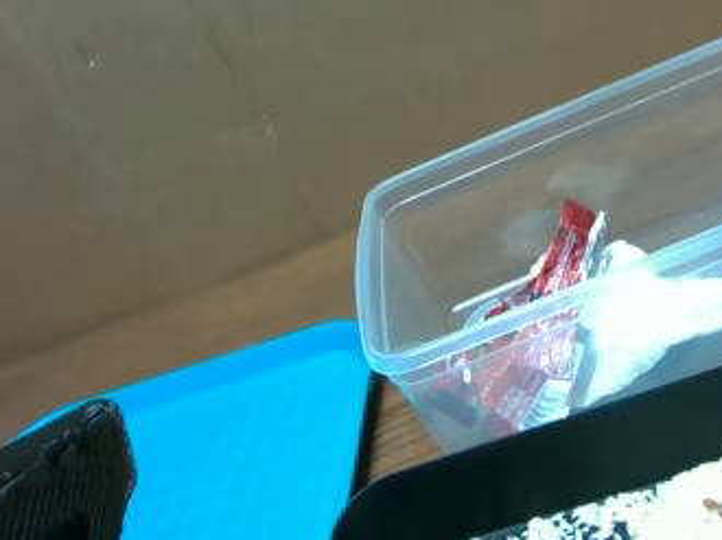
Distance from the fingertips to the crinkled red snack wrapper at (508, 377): 0.20 meters.
